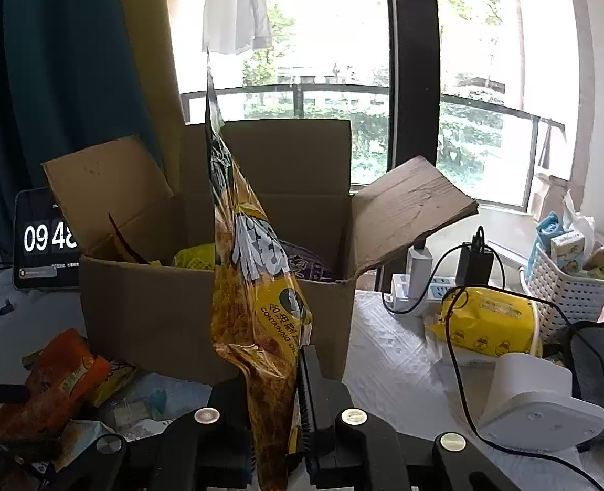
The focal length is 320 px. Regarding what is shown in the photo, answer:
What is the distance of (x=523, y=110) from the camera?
1.573m

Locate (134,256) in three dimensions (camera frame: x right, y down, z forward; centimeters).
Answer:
(-20.5, 1.1, 36.1)

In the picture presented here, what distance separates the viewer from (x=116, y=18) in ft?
1.036

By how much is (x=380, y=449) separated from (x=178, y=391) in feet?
0.919

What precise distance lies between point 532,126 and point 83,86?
2.245 meters

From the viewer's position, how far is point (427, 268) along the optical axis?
386 millimetres

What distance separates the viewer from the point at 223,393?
0.085 m

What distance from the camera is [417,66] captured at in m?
0.399

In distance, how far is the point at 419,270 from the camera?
0.389 metres

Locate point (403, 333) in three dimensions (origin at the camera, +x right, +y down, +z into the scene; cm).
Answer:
(12.7, 10.7, 37.9)

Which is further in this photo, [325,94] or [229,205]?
[325,94]

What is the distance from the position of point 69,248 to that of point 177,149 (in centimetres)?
24.2

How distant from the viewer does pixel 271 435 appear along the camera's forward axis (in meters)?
0.088

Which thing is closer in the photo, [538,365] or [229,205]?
[229,205]

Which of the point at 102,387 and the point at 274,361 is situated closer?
the point at 274,361

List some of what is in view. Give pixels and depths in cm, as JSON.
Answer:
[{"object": "tall yellow crinkly snack bag", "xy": [254, 294], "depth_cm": 9.3}]

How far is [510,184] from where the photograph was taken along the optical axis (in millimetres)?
1791

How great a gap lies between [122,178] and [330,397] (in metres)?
0.401
